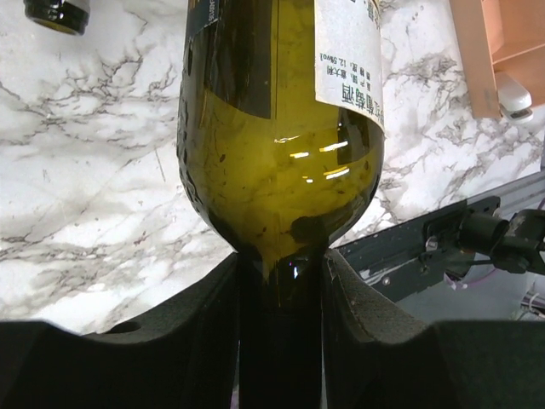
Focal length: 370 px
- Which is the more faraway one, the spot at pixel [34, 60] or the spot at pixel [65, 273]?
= spot at pixel [65, 273]
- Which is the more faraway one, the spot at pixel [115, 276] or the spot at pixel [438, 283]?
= spot at pixel [438, 283]
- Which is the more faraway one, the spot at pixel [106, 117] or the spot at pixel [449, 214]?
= spot at pixel [449, 214]
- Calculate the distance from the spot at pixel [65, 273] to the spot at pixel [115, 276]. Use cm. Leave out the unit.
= 3.8
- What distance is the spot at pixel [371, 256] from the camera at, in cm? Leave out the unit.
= 49.0
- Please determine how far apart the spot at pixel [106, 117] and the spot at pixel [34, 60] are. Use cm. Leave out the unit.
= 5.6
